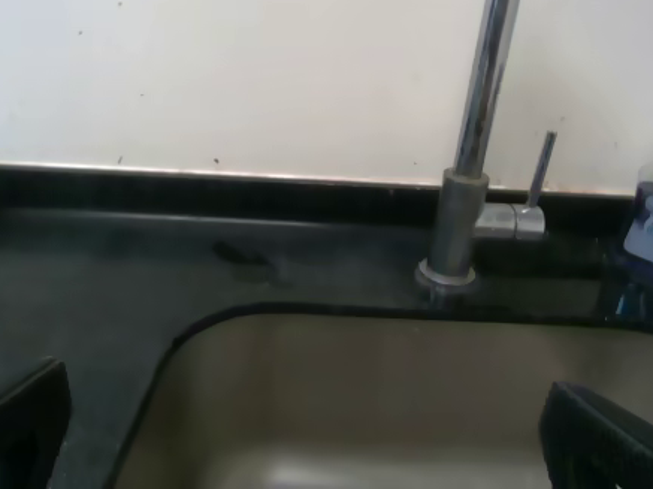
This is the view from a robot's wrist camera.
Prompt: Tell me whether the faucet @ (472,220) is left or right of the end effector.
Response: Right

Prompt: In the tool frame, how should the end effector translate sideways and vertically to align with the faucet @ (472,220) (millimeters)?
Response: 132 millimeters right; 111 millimeters down

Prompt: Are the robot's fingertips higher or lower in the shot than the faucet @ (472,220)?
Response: Lower

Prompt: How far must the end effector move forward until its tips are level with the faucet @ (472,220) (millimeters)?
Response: 289 millimeters

